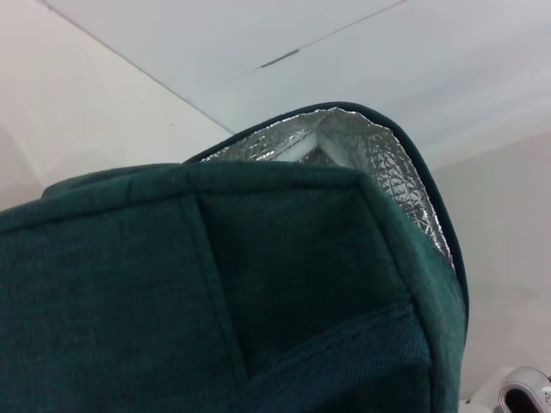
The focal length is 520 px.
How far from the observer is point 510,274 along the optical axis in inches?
58.67

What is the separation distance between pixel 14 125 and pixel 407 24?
0.443 m

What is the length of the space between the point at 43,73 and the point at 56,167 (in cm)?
7.6

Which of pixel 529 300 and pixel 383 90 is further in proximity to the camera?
pixel 529 300

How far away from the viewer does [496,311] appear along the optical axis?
1506 mm

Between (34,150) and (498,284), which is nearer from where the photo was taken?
(34,150)

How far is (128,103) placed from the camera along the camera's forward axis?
50.3cm

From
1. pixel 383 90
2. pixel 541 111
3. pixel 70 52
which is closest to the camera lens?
pixel 70 52

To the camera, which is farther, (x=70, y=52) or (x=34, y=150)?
(x=70, y=52)

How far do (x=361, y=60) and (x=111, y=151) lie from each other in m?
0.358

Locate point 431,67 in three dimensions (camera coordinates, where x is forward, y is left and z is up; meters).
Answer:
(0.738, -0.227, 0.198)

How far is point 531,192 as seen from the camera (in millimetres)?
1460

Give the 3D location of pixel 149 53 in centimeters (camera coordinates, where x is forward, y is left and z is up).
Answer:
(52.6, 11.9, 15.5)

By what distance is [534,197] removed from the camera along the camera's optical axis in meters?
1.460

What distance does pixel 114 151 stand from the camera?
440 millimetres

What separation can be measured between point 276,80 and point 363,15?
0.453 feet

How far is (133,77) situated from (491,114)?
2.578ft

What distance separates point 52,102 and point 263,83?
319 millimetres

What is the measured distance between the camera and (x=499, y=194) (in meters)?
1.474

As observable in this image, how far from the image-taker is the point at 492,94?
0.930 metres

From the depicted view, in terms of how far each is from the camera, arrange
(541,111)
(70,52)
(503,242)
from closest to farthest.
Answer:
(70,52), (541,111), (503,242)

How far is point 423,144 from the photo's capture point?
3.758 feet

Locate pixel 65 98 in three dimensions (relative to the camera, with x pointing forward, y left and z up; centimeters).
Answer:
(39.7, 15.3, 8.3)
